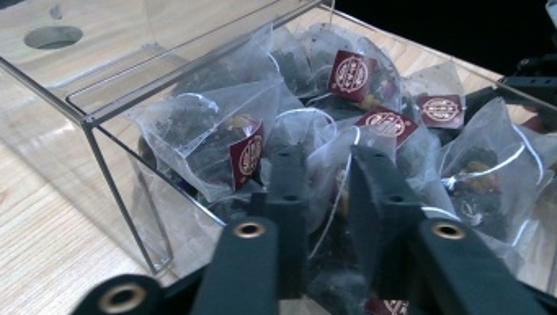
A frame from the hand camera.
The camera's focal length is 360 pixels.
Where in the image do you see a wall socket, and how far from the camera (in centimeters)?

I can't answer that: there isn't a wall socket in the photo.

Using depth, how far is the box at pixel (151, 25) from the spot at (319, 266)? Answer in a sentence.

The straight-line distance between the box at pixel (151, 25) and the spot at (319, 266) is 29.7 cm.

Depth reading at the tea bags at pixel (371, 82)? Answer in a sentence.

The z-distance from the camera to the tea bags at pixel (371, 82) is 16.3 cm.

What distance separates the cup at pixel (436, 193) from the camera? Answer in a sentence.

I can't spot any cup.

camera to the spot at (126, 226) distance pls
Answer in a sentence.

Looking through the camera, the spot at (126, 226) is about 18.9 cm away.

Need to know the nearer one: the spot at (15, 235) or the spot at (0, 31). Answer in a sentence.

When the spot at (15, 235) and the spot at (0, 31) are compared by distance to the camera, the closer is the spot at (15, 235).

